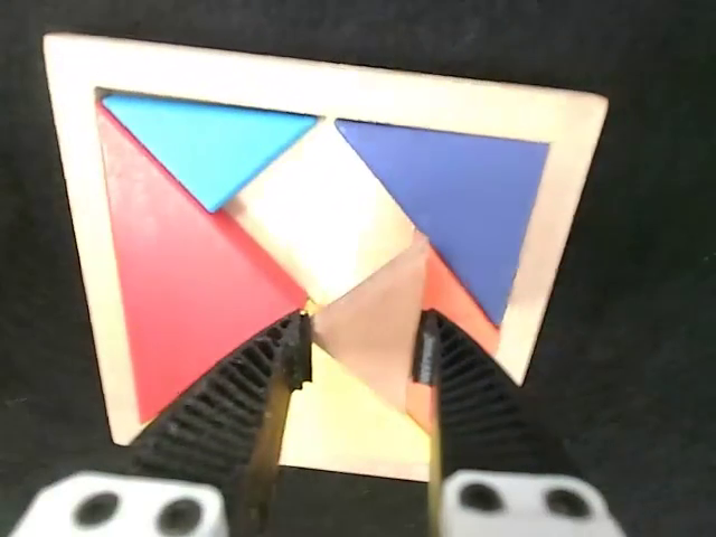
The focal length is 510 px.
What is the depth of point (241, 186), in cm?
12.3
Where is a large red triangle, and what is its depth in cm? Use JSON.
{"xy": [184, 290], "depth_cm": 13.4}
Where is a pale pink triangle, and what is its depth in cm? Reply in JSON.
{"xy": [374, 331], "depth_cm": 11.6}
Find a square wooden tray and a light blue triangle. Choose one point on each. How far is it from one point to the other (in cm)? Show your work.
Square wooden tray: at (335, 81), depth ≈ 11.2 cm
Light blue triangle: at (207, 141), depth ≈ 11.8 cm
Offset in the image plane ≈ 3.2 cm
Depth offset = 11.8 - 11.2 = 0.6 cm
Total distance = √(offset in the image plane² + depth offset²) = √(3.2² + 0.6²) = 3.3 cm
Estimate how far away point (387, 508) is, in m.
0.181
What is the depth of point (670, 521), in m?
0.177
